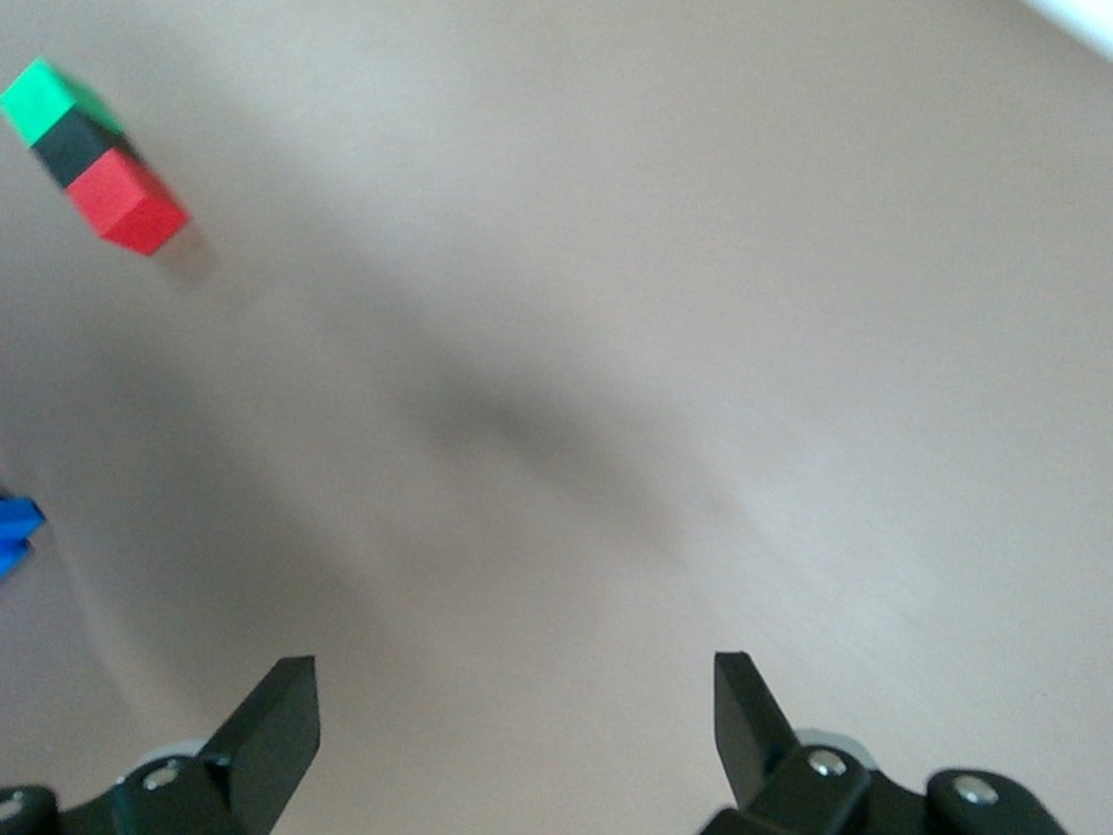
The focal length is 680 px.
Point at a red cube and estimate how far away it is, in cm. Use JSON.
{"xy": [117, 195], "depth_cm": 35.5}
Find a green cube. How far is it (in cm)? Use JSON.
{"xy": [40, 96], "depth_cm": 36.2}
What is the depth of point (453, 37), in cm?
36.3
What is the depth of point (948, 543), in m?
0.314
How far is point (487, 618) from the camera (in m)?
0.347
